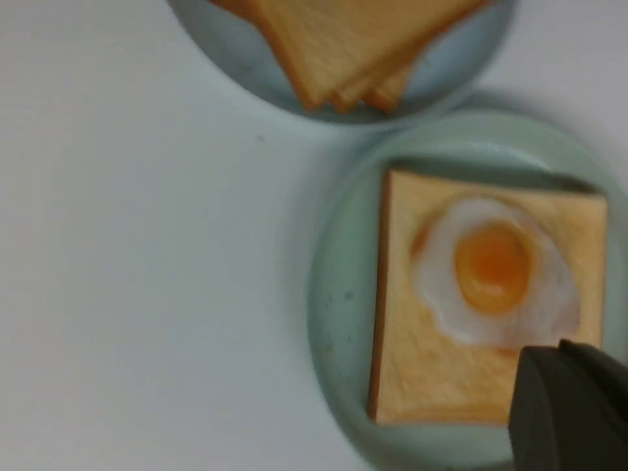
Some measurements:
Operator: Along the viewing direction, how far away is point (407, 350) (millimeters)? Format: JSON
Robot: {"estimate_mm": 268}
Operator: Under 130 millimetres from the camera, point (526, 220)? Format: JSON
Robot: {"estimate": false}
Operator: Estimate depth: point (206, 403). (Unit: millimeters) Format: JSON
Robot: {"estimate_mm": 270}
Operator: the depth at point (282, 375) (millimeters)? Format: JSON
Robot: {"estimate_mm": 279}
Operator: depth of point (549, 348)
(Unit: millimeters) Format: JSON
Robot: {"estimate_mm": 112}
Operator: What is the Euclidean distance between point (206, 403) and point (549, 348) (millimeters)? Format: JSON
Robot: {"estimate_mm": 193}
